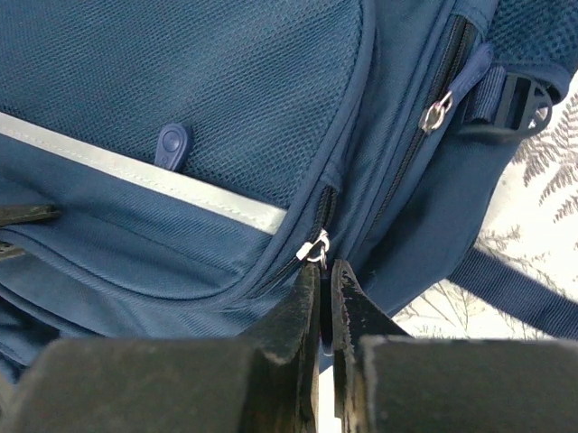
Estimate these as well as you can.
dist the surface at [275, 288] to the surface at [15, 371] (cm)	22
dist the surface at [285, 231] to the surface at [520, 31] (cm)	12
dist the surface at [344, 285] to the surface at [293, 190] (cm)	4
